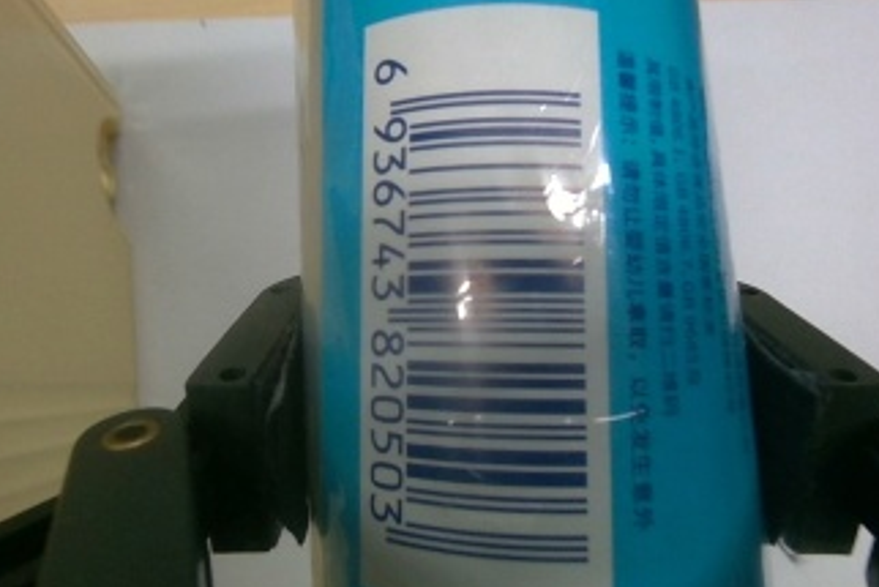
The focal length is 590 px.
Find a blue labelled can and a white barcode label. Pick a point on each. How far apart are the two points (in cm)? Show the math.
Blue labelled can: at (533, 465), depth ~ 6.1 cm
White barcode label: at (484, 506), depth ~ 6.1 cm
Offset across the image ~ 0.7 cm
Depth offset = 6.1 - 6.1 = 0.0 cm
Distance = sqrt(offset across the image**2 + depth offset**2) = sqrt(0.7**2 + 0.0**2) = 0.7 cm
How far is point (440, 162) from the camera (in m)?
0.065
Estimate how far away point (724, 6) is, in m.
0.316
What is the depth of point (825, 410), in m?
0.068
